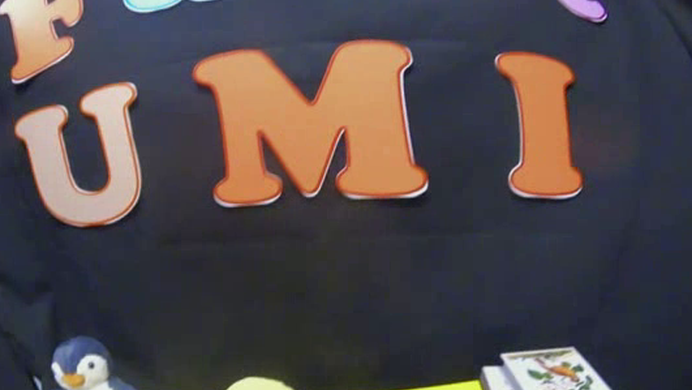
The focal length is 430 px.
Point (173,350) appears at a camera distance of 789 millimeters.
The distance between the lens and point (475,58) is 706 millimeters.
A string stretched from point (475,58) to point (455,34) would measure 56 millimeters.
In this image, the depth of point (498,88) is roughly 709 millimeters.
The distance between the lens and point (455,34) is 703 millimeters.
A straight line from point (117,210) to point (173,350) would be 363 millimeters long.
